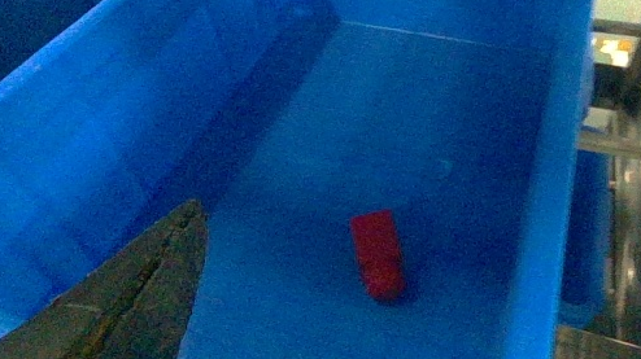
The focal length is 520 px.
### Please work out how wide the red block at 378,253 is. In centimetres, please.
My estimate is 3 cm.

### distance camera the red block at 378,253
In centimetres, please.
Depth: 36 cm.

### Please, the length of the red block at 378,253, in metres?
About 0.06 m.

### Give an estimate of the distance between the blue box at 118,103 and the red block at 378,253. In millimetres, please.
It's about 221 mm.

